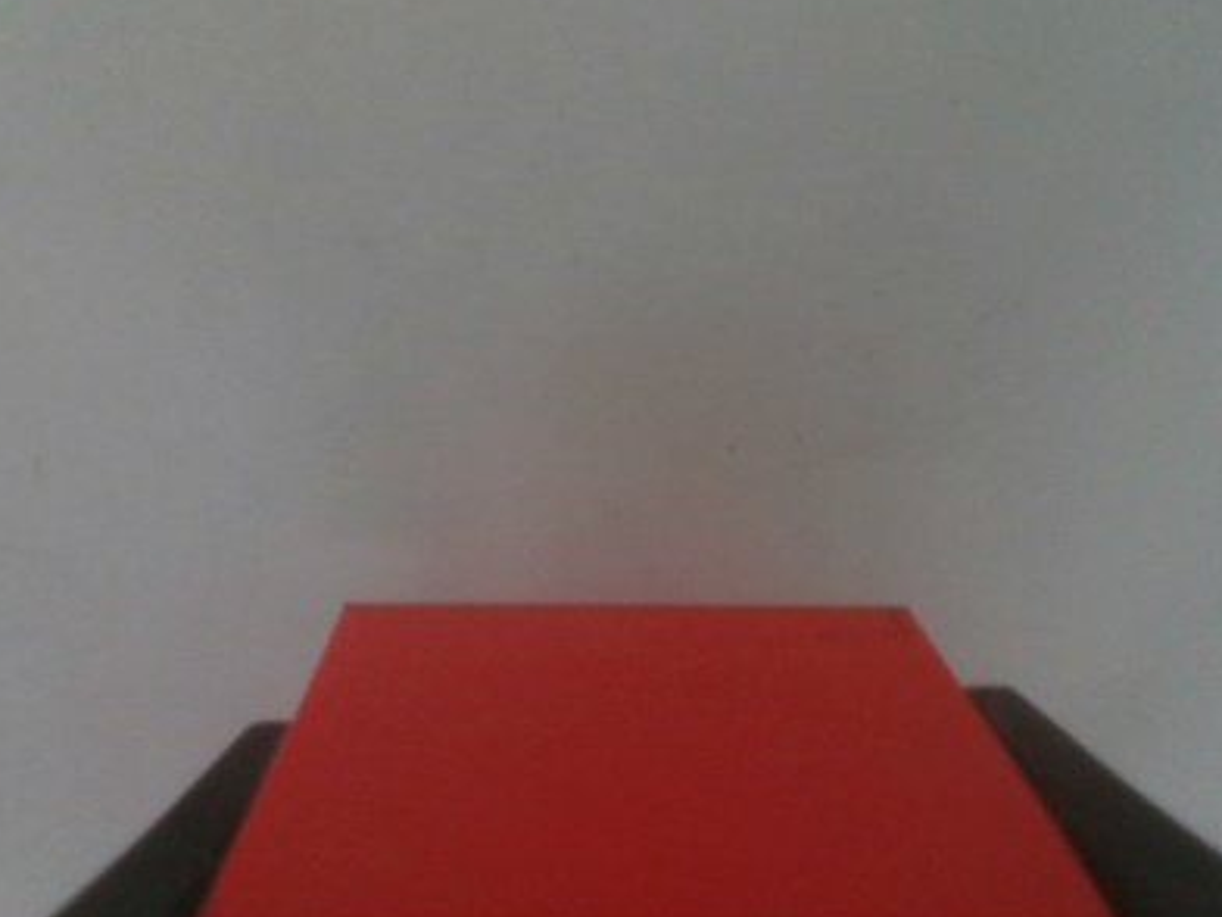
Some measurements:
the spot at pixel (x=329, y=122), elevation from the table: 0 millimeters
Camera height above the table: 144 millimeters
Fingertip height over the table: 35 millimeters
